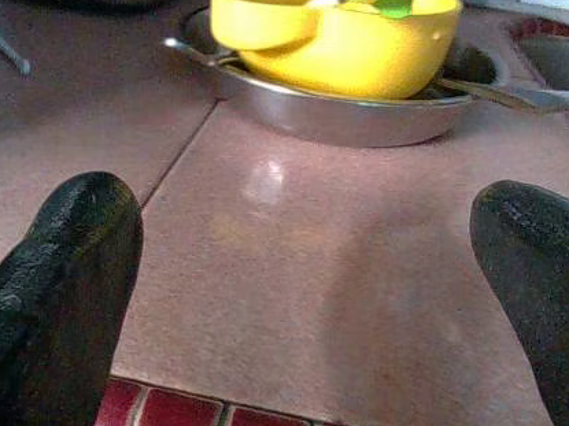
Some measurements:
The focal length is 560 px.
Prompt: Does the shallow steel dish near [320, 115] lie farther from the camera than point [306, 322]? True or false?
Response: true

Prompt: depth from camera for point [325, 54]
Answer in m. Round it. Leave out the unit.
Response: 0.22

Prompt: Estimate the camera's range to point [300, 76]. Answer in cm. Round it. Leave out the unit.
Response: 23

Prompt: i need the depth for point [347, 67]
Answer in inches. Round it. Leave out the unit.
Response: 9

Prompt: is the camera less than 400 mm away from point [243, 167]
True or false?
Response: true

